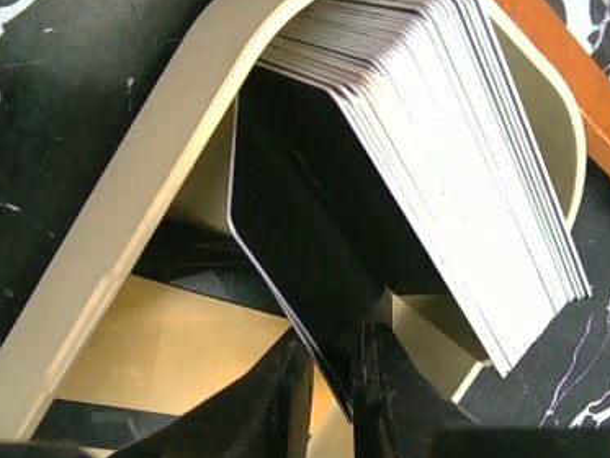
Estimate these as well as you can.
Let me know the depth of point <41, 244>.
15.3 centimetres.
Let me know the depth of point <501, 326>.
13.8 centimetres.
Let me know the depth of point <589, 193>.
22.8 centimetres.
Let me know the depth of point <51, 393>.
12.3 centimetres.
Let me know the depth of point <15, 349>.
14.3 centimetres.
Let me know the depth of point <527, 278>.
13.9 centimetres.
